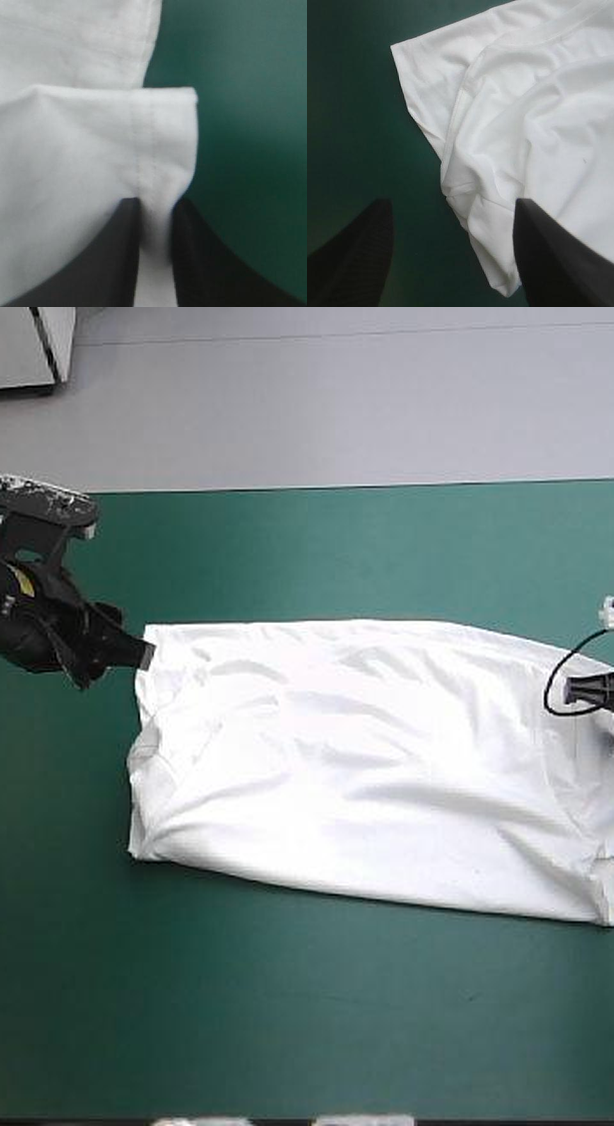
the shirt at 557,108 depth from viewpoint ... 34.5cm
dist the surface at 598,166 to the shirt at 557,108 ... 7.6cm
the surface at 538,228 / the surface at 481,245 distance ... 23.9cm
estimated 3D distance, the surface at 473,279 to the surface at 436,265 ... 4.0cm
